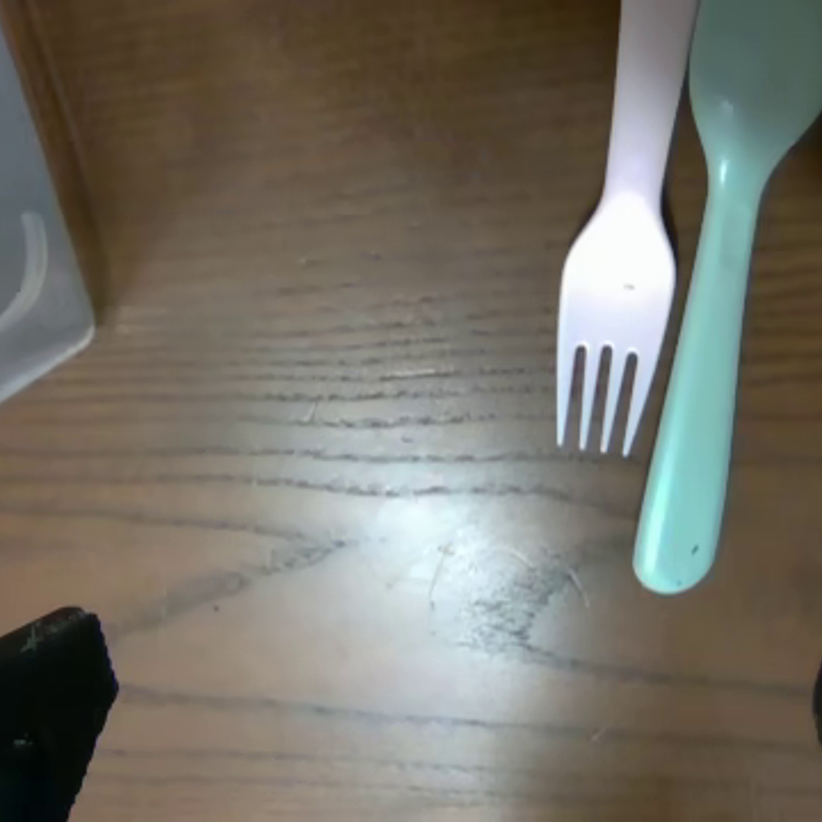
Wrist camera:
Query: To slip past the mint spoon @ [766, 42] without contact, should the gripper travel along the right or left part of the frame?
Result: left
Query: To crop the mint spoon @ [766, 42] out of the photo while keeping the white fork @ [619, 281], which edge should you trim from: bottom or top?
Result: top
Query: To get the mint spoon @ [766, 42] more centred, should the arm rotate the camera a bit left?
Result: no
